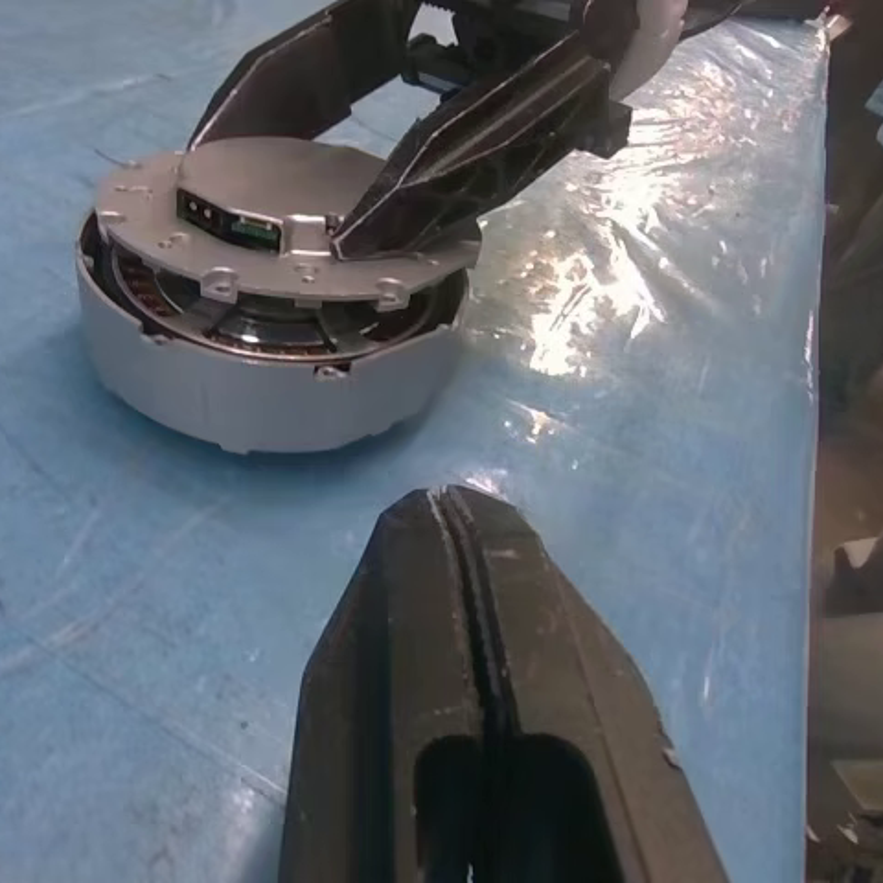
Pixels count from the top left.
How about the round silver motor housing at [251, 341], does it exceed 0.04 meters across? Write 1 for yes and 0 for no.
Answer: 1
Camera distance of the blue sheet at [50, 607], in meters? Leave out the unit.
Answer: 0.132
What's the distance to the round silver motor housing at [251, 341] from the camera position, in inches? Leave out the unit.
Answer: 5.6
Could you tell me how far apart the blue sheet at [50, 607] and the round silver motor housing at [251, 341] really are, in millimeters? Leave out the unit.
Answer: 63
